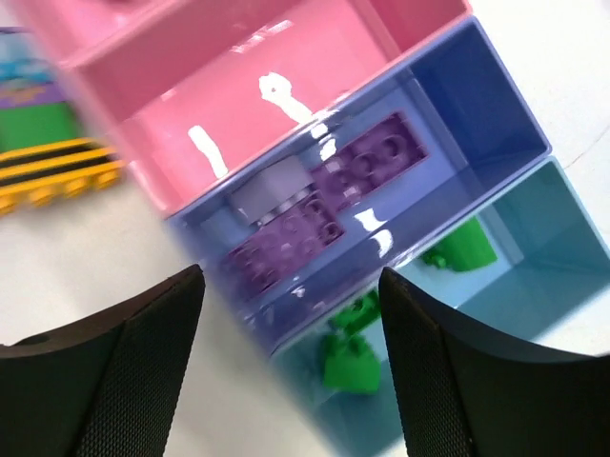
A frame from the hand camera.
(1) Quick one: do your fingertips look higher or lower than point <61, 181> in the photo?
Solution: lower
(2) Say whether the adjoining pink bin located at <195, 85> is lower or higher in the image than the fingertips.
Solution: higher
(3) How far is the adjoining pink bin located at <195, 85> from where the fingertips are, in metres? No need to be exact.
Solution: ~0.14 m
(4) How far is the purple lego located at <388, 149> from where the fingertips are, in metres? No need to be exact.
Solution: ~0.10 m
